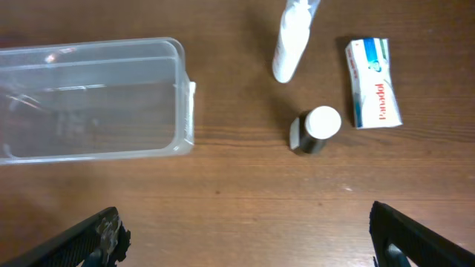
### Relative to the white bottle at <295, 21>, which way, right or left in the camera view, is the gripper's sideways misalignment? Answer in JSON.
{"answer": "left"}

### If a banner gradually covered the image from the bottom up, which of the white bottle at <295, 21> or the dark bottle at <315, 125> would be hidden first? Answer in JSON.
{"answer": "the dark bottle"}

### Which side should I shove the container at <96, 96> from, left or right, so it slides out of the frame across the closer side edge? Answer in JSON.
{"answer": "right"}

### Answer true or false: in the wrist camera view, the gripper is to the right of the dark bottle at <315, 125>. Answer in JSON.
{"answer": "false"}

